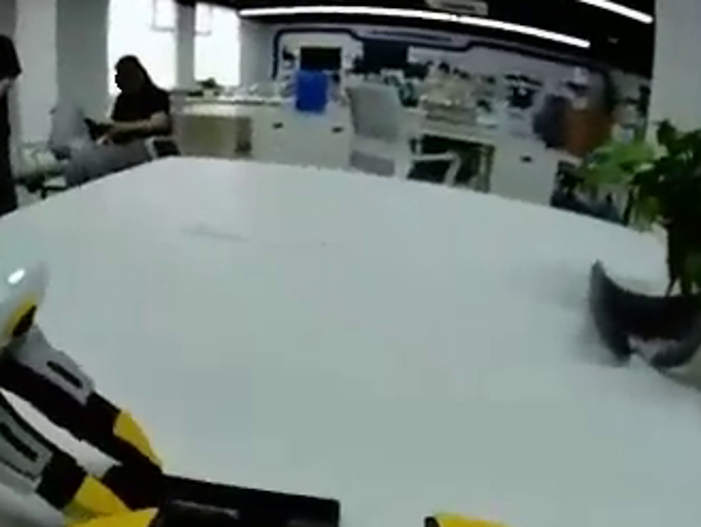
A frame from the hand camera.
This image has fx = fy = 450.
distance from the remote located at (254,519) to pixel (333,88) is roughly 370.1 cm
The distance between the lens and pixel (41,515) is 19.6 cm.
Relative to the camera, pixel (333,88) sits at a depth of 355.0 cm.
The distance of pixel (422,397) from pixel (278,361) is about 13.1 cm.
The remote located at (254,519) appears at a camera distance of 21.3 cm.
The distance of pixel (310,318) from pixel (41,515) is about 31.9 cm.
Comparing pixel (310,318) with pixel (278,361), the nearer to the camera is pixel (278,361).
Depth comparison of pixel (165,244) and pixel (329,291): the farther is pixel (165,244).
